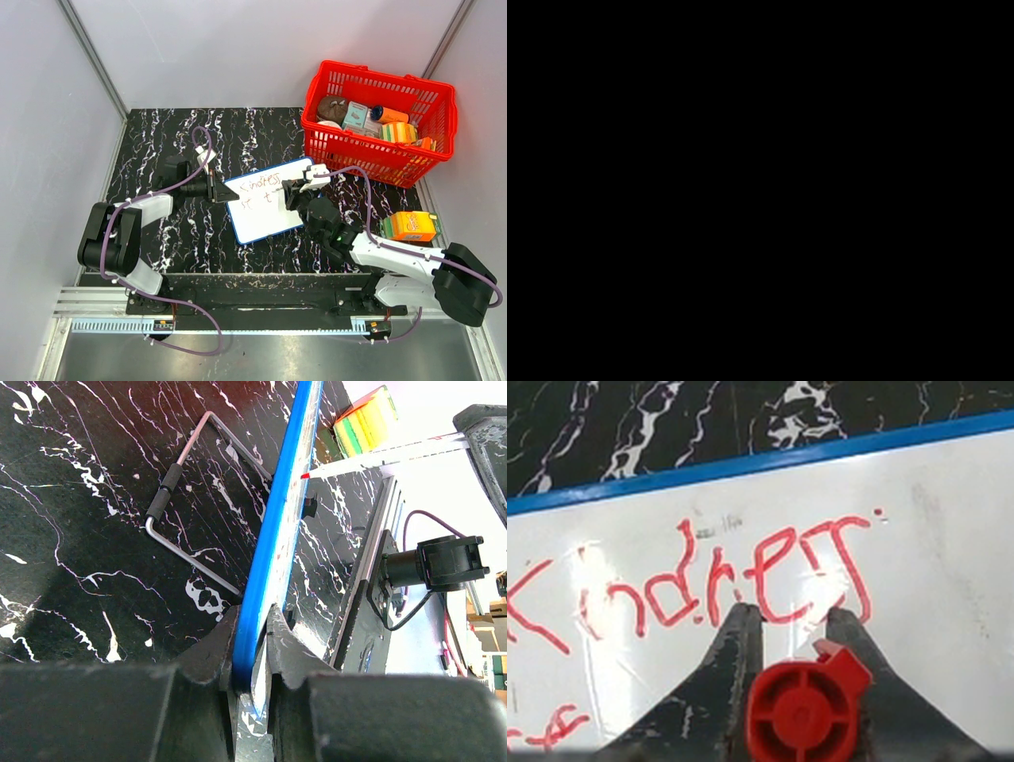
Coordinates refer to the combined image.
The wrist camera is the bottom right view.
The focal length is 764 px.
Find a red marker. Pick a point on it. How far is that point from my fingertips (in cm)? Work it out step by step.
Where the fingertips would meet: pixel (800, 633), depth ≈ 14.9 cm
Red marker: pixel (805, 716), depth ≈ 9.3 cm
Ahead = object depth − fingertip depth = 9.3 − 14.9 = -5.6 cm
Right of the fingertips ≈ 0.1 cm
Down from the fingertips ≈ 0.3 cm
Straight-line distance = √(ahead² + right² + down²) = √((-5.6)² + 0.1² + 0.3²) = 5.6 cm
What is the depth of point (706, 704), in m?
0.095
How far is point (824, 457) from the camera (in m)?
0.238
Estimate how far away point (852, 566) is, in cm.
23.8
